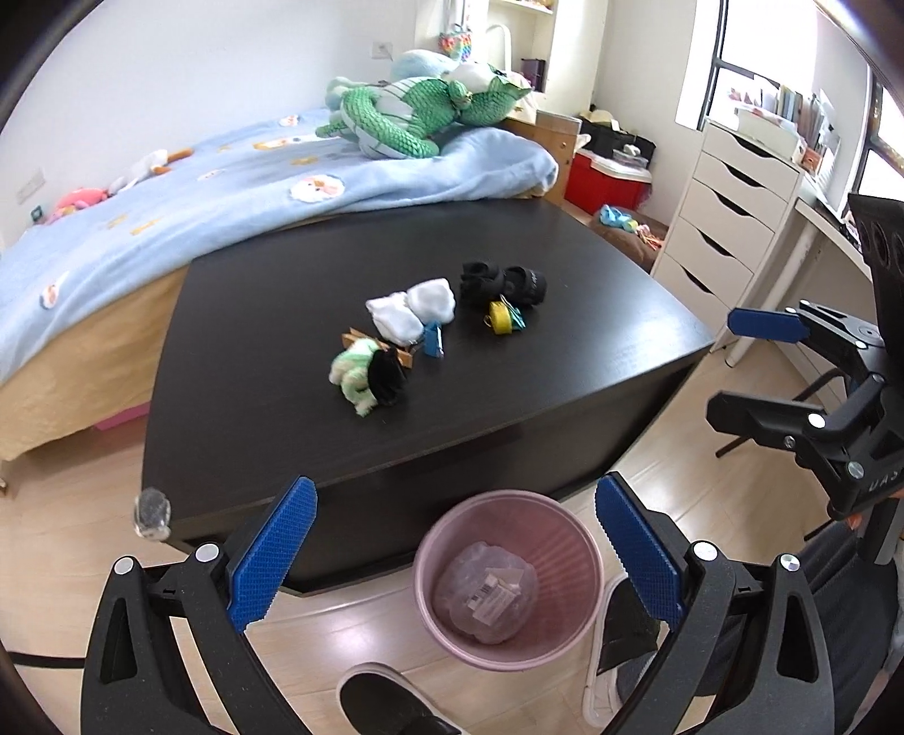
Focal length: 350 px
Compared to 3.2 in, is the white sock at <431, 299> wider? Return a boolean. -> false
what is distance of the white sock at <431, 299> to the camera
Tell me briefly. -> The white sock at <431, 299> is at a depth of 26.8 cm.
